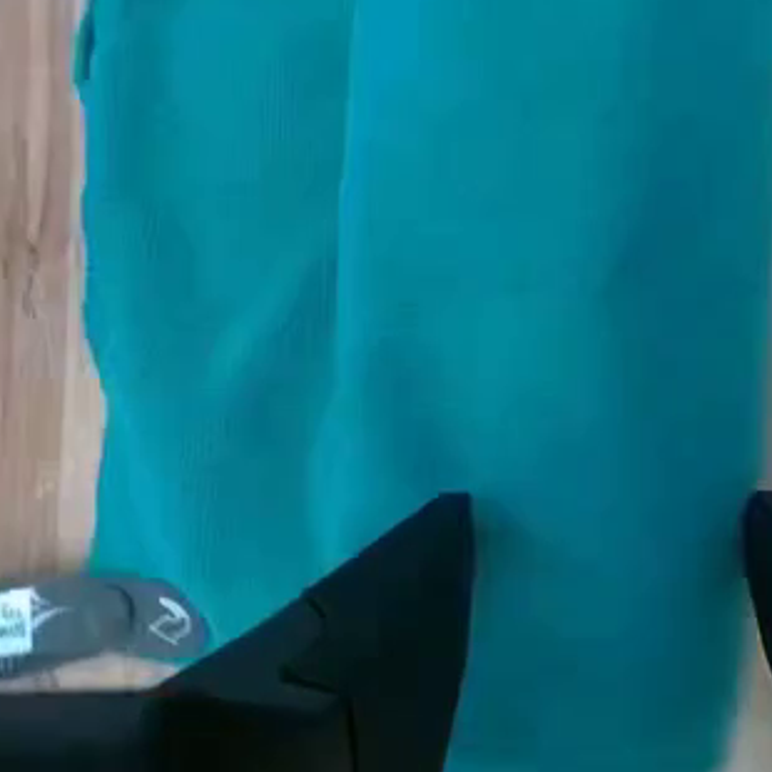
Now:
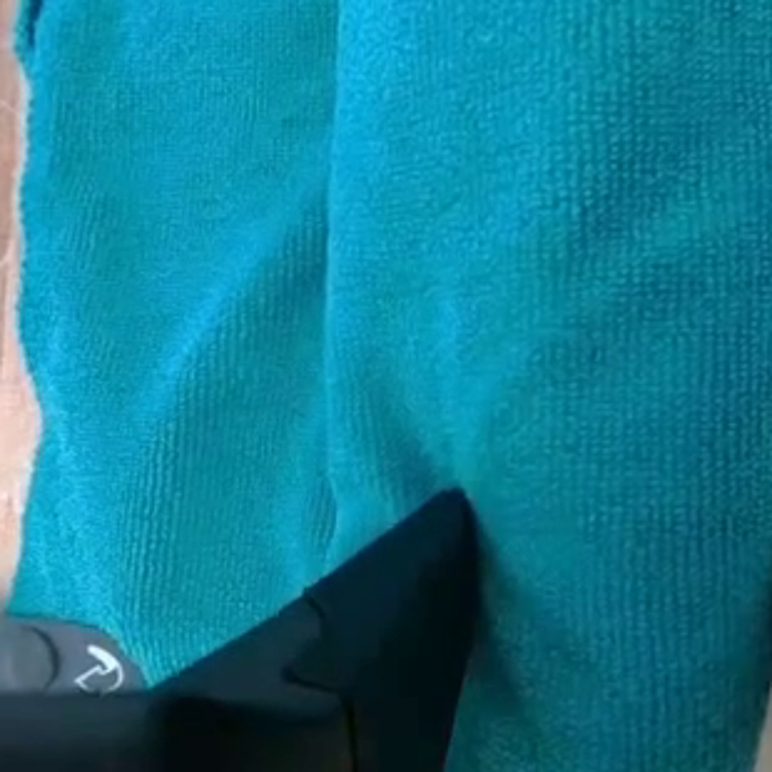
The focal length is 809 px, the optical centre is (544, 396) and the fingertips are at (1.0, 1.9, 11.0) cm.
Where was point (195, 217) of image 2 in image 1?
[238, 232]
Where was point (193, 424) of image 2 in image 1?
[242, 413]
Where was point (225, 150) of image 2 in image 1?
[261, 172]
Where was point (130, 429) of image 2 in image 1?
[187, 416]
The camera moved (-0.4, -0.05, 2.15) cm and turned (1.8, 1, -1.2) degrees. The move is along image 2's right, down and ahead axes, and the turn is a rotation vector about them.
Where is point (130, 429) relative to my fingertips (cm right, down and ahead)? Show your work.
Match in image 1: (187, 416)
Lens distortion: small
Corrected for the turn = (187, 416) rotated by (-1.8, -1, 1.2) degrees = (169, 434)
Parallax in x = 169 - 130 = 39 px
Pixels from centre = 169 - 544 = -375 px
Depth = (focal length × move right - pixels from centre × move ahead) / parallax = (809 × (-0.4) - (-375) × 2.15) / 39 = (-323.6 - (-806.25)) / 39 = 482.65 / 39 = 12.4 cm
Right of the camera = (x - centre x) × depth / focal length = (130 - 544) × 12.4 / 809 = -6.3 cm
Down from the camera = (y - centre y) × depth / focal length = (429 - 396) × 12.4 / 809 = 0.5 cm
Offset = (right, down, depth) - fingertips = (-6.3, 0.5, 12.4) - (1.0, 1.9, 11.0) = (-7.3, -1.4, 1.4) cm
Would the fingertips close on that exact spot? no
